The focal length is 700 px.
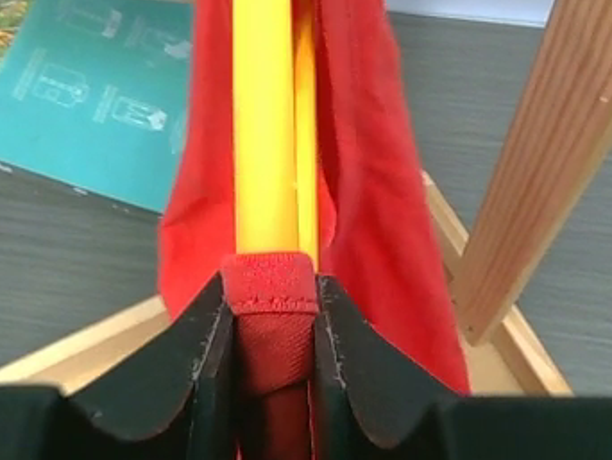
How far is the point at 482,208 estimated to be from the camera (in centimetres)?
43.5

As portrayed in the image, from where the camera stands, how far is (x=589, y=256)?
0.611 meters

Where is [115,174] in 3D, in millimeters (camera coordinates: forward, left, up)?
(589, 162, 47)

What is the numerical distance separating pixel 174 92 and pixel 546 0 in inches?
15.10

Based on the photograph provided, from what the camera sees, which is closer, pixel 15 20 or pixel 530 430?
pixel 530 430

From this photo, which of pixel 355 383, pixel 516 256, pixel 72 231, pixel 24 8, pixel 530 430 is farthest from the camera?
pixel 24 8

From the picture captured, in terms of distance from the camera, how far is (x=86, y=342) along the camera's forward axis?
54.0 centimetres

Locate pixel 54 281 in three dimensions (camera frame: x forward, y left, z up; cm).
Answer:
(61.7, 22.3, -4.6)

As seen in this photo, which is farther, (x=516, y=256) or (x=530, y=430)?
(x=516, y=256)

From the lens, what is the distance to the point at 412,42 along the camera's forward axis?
2.346 ft

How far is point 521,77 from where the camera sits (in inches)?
27.31

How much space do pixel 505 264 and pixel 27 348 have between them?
0.400 meters

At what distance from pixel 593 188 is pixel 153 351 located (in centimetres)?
61.1

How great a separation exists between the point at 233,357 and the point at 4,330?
55.2 centimetres

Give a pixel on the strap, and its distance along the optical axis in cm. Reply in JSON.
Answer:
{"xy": [272, 285], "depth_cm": 11.7}

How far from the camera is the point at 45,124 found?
0.585 m

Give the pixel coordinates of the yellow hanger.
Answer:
(265,43)

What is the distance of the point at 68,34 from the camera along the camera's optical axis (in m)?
0.623

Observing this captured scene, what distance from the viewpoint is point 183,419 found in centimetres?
7.4
